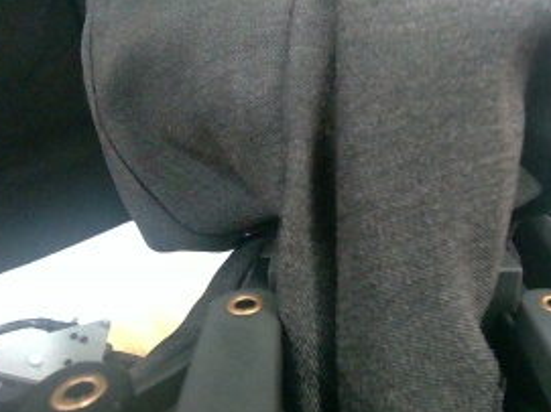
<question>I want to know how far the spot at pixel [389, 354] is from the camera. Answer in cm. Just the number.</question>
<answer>6.1</answer>
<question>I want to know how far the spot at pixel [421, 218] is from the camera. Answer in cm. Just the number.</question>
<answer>6.1</answer>
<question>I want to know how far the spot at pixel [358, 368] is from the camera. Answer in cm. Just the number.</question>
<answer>6.4</answer>
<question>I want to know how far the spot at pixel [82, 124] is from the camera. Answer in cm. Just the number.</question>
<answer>109.9</answer>
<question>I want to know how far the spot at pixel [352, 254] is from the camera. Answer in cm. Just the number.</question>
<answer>6.5</answer>
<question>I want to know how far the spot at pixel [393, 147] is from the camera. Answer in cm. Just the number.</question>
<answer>6.2</answer>
